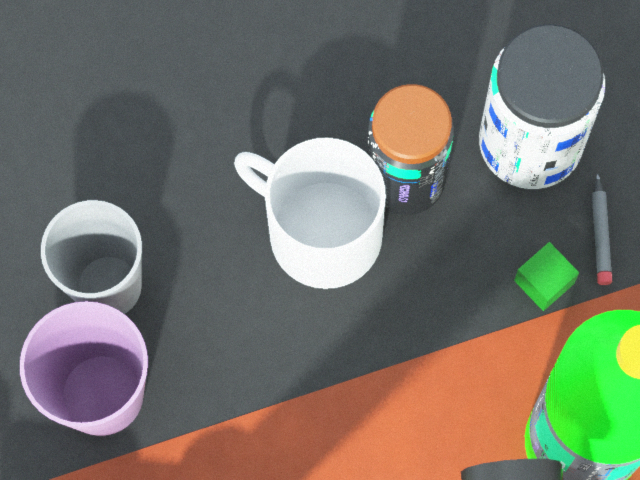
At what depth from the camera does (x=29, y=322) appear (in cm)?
149.3

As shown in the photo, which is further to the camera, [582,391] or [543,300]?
[543,300]

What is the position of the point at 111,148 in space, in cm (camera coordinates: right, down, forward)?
(-16.5, -7.3, 153.2)

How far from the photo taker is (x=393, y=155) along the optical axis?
4.547ft

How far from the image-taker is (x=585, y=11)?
1560mm

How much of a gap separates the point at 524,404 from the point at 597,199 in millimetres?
172

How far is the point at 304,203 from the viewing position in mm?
1513

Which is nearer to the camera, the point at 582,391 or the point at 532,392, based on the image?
the point at 582,391

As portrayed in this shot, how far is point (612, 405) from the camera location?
3.951 ft

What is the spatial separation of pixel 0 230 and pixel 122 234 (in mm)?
124

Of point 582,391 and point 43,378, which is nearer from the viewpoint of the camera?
point 582,391

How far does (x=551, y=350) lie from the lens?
148.2 cm

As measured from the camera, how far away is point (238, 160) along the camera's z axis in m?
1.450

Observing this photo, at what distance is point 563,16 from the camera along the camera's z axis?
1559 mm

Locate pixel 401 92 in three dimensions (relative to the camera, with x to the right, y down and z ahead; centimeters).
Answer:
(5.9, -10.7, 139.5)

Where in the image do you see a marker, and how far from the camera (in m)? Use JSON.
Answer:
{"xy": [601, 234], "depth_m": 1.497}

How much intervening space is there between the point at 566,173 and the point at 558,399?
29.8 cm

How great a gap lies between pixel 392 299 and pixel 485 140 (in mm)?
142

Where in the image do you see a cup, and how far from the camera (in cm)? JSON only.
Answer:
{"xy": [85, 368], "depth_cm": 147.9}
